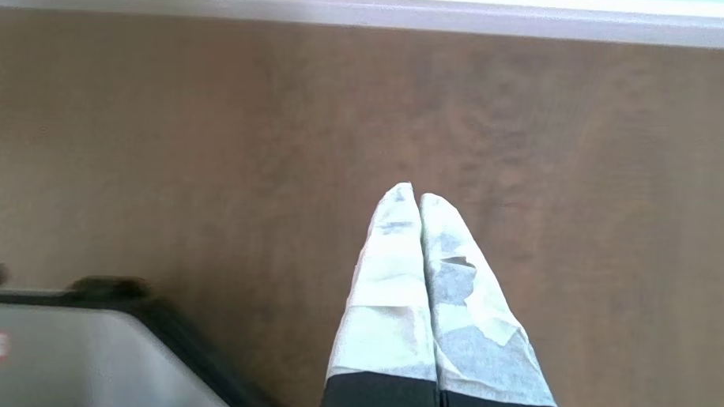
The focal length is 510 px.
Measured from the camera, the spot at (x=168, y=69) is 27.1 in away.
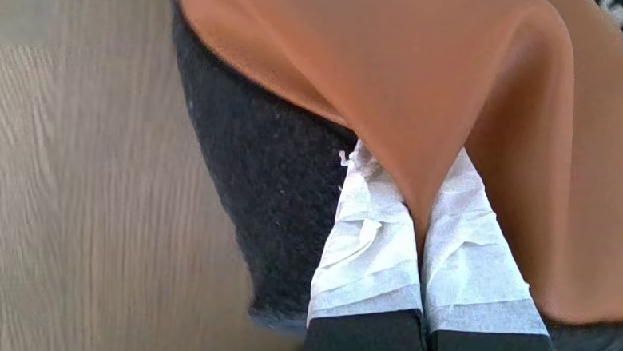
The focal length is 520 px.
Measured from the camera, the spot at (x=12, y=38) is 16.9 in away.
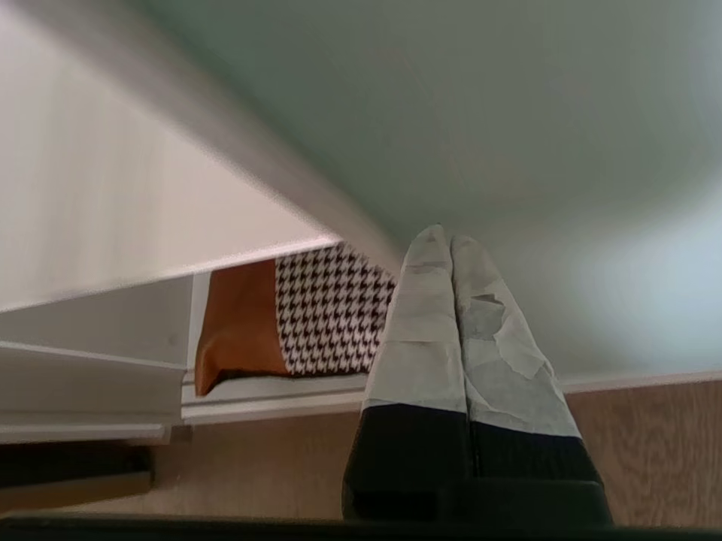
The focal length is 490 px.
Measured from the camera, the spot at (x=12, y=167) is 22.8 in away.
